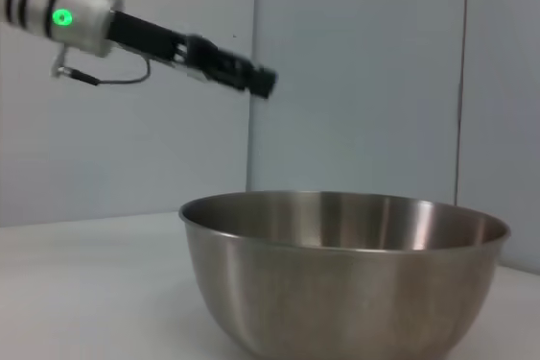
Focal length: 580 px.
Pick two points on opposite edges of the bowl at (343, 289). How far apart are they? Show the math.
Real size ≈ 18.6 cm
Edges: (198, 283), (490, 283)
Size in pixels = 490 - 198 = 292 px
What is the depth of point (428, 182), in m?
0.747
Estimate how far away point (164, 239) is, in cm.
74.2
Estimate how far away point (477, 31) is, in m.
0.689
